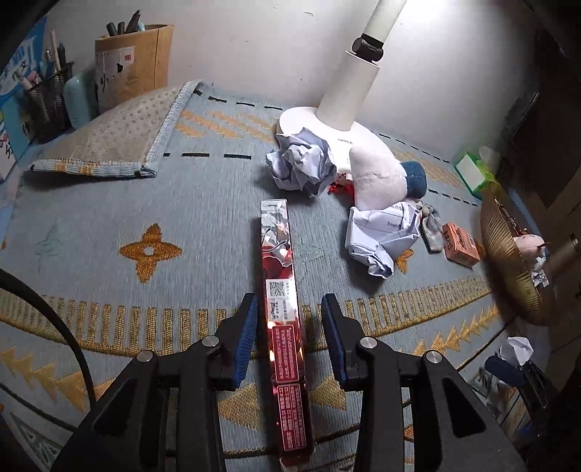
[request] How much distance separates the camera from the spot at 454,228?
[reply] Approximately 21.0 cm.
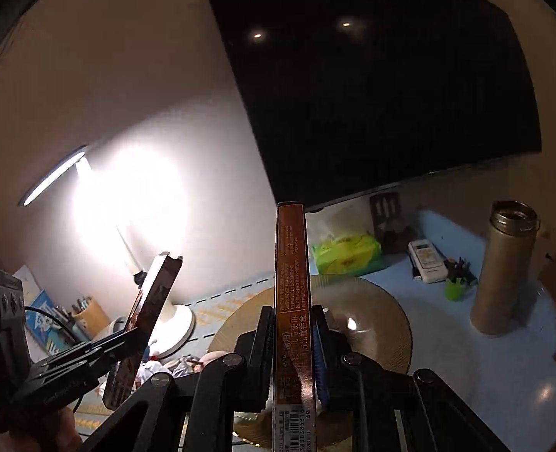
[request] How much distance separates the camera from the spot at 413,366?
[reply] Approximately 23.8 cm.
